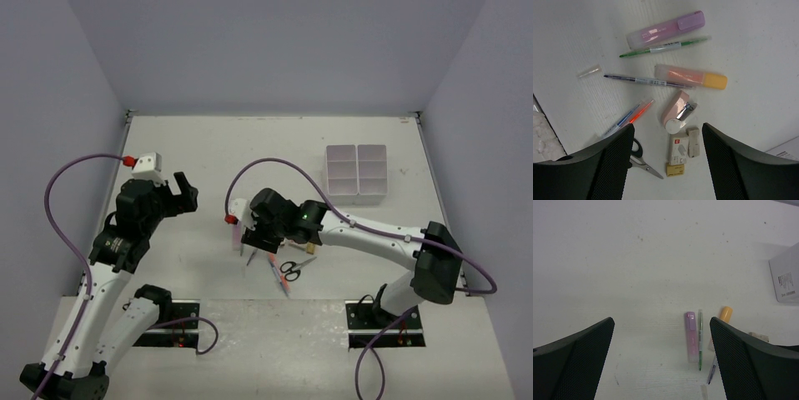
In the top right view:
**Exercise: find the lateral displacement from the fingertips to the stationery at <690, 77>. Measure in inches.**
right by 1.4

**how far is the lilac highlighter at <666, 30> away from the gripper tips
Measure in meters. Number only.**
0.147

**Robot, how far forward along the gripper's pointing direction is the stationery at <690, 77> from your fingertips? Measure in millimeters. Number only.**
112

